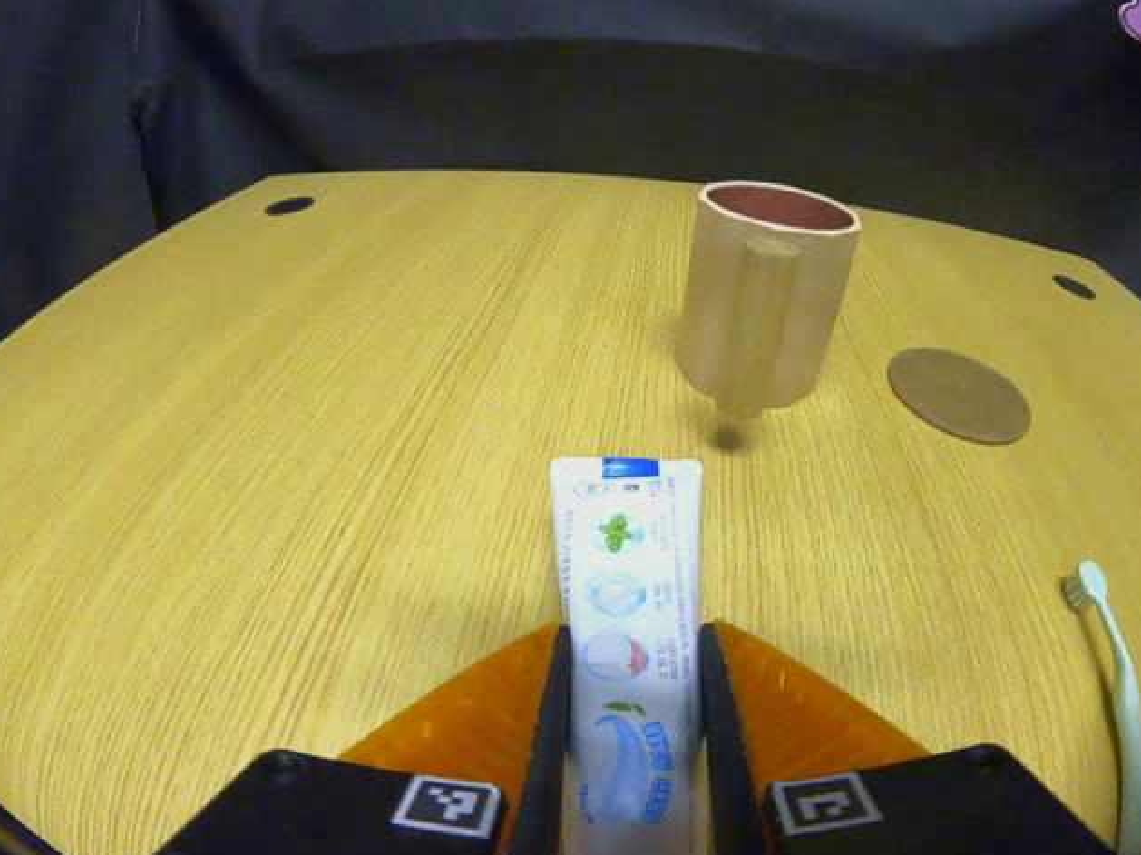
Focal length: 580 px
Prompt: When painting this scene from back to front, would the toothpaste be painted before the cup?
a. no
b. yes
Response: a.

Prompt: If the only one of the toothpaste and the cup left unmoved is the one nearest the lens, is the toothpaste left unmoved?
a. yes
b. no
Response: a.

